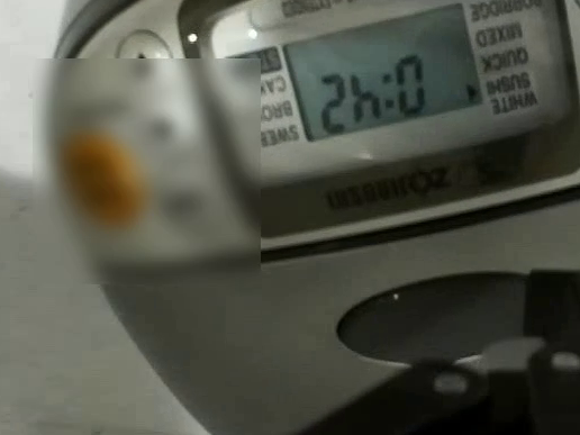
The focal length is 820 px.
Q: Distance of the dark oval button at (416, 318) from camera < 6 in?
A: Nope
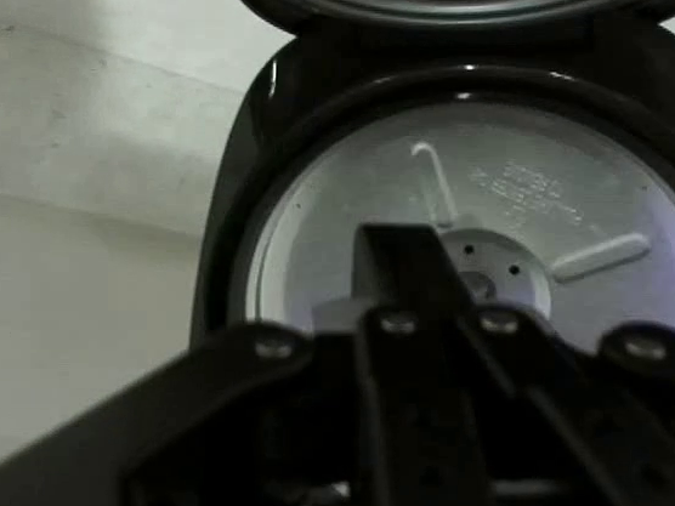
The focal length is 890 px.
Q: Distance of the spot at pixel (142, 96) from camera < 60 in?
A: Yep
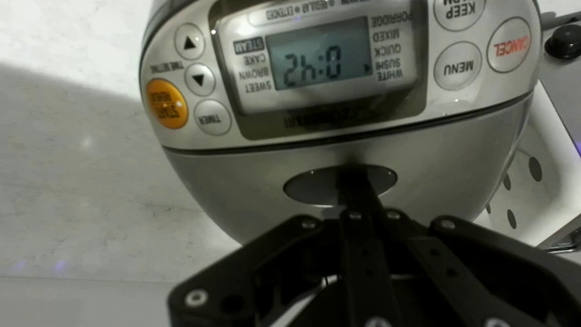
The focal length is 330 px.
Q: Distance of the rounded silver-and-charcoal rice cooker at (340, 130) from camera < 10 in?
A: Yep
